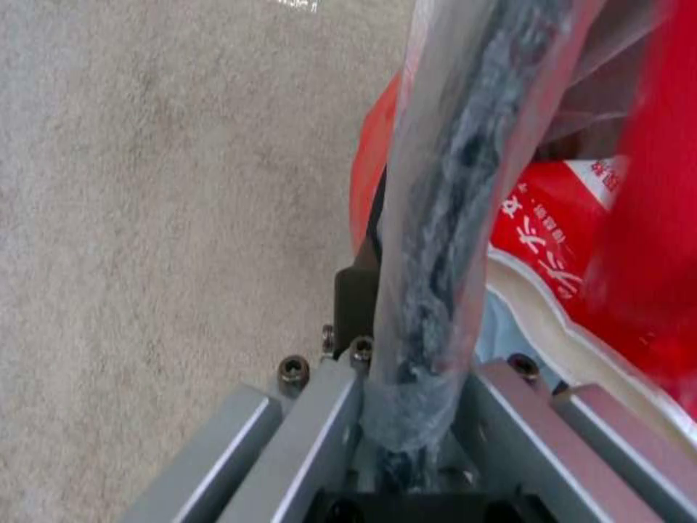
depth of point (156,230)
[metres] 0.37 m or so.
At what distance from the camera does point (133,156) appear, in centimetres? That's 37 cm.
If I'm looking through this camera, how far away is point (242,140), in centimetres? About 38 cm from the camera.
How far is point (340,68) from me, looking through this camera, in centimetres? Approximately 40 cm.
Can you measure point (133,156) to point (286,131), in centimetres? ~16 cm
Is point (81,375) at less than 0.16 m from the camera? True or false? False.
